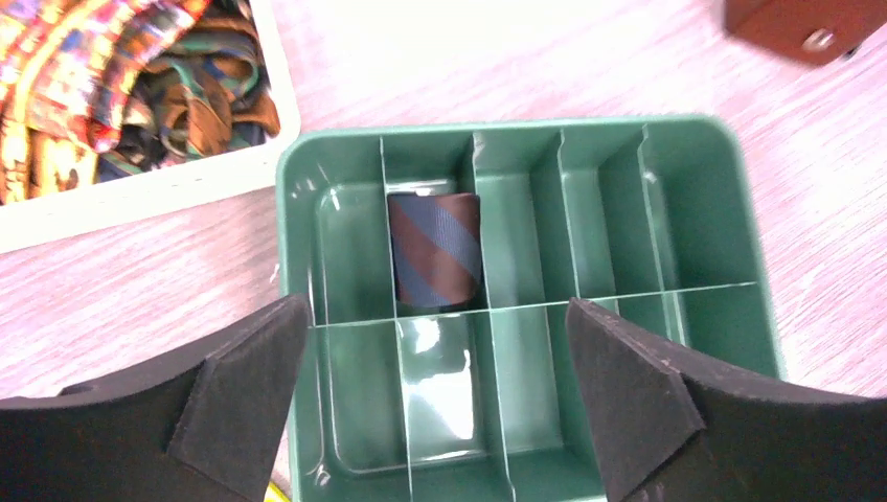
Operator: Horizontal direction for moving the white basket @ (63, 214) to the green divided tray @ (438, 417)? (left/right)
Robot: right
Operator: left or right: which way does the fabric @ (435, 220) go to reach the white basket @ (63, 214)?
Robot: left
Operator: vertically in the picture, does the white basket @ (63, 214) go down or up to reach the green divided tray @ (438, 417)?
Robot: down
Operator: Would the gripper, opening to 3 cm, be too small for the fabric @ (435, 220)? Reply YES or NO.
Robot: YES
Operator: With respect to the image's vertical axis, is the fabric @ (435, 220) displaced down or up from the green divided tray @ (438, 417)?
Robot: up
